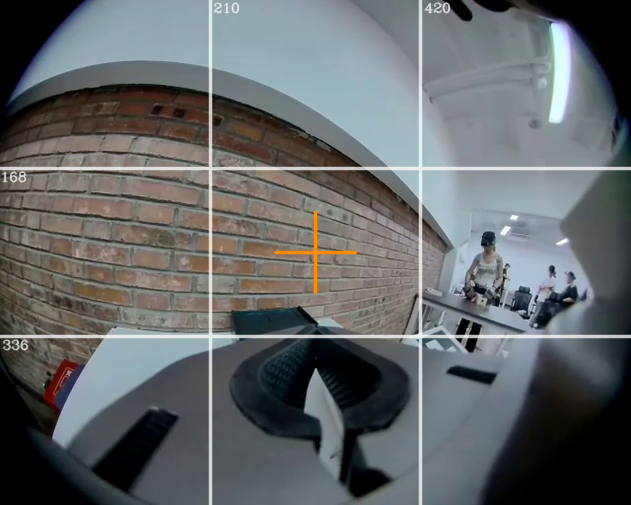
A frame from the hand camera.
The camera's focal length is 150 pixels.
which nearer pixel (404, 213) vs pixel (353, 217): pixel (353, 217)
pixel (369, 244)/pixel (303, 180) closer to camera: pixel (303, 180)
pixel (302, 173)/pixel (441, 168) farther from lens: pixel (441, 168)
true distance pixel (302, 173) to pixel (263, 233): 245 millimeters
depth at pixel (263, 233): 438 millimeters
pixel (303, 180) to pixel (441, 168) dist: 1394 millimeters
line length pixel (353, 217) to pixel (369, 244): 183 millimeters
